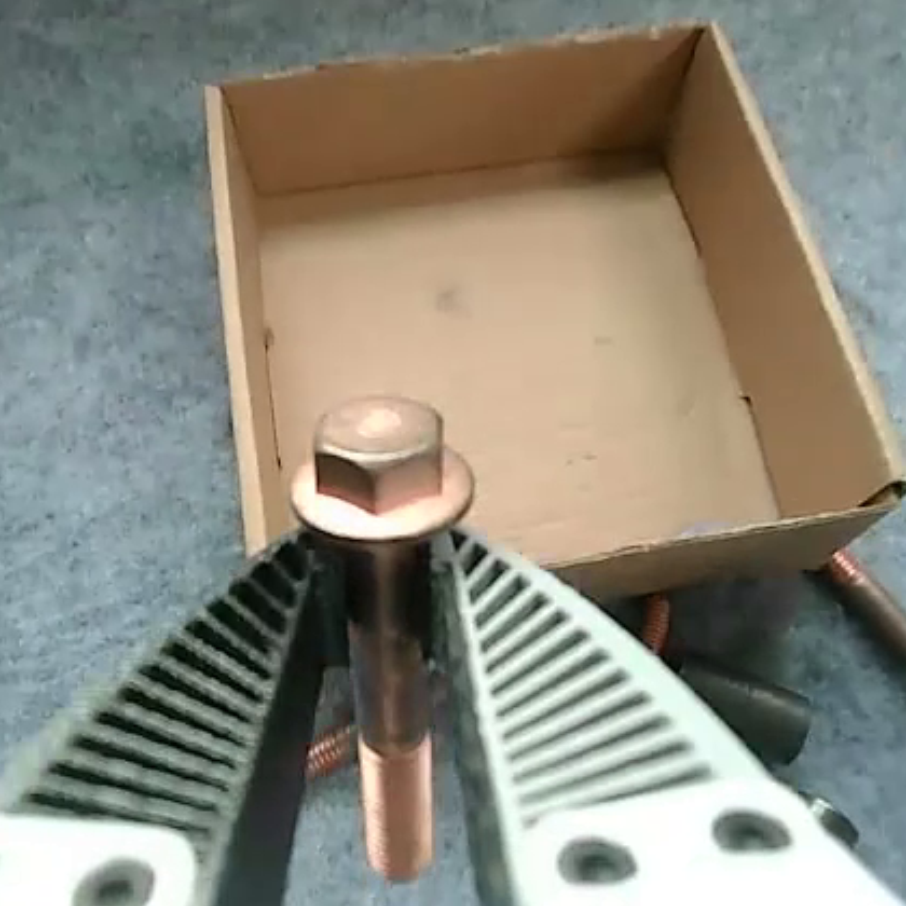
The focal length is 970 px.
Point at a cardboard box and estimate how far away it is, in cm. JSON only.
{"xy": [544, 240], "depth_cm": 31.9}
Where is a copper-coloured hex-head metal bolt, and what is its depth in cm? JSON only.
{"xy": [382, 484], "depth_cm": 11.0}
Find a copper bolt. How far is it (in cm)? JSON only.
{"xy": [861, 592], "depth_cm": 26.6}
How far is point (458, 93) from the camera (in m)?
0.305
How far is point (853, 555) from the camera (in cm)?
27.3
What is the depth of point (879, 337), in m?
0.308
